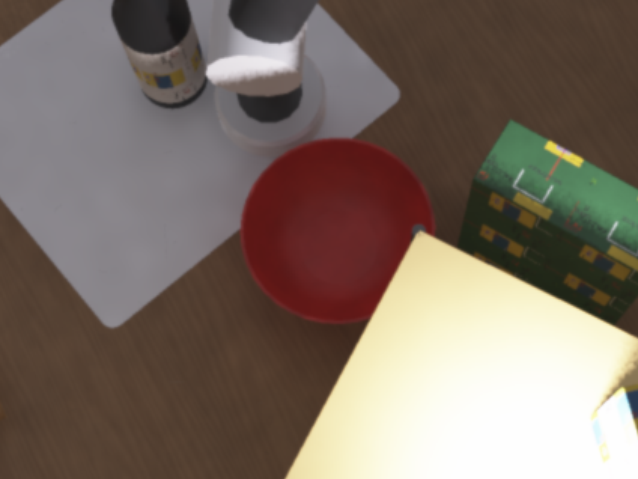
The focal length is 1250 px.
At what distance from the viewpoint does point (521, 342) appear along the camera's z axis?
89.7 cm

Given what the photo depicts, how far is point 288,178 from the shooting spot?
120.3cm

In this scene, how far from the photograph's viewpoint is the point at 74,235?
123.1cm

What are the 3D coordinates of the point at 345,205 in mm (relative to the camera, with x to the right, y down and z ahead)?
(26, -33, 1225)

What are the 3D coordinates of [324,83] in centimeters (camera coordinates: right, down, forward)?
(0.5, -15.3, 123.5)

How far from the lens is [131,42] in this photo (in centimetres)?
113.2

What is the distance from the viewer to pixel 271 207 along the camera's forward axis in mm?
1202

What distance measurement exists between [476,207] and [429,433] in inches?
9.69

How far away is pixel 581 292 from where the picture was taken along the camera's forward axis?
1096 mm

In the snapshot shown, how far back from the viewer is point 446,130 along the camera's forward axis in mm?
1250

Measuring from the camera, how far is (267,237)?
1198 millimetres

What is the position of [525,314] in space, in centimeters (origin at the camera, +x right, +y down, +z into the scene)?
(14.9, 5.4, 90.4)

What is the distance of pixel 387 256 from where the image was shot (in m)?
1.21
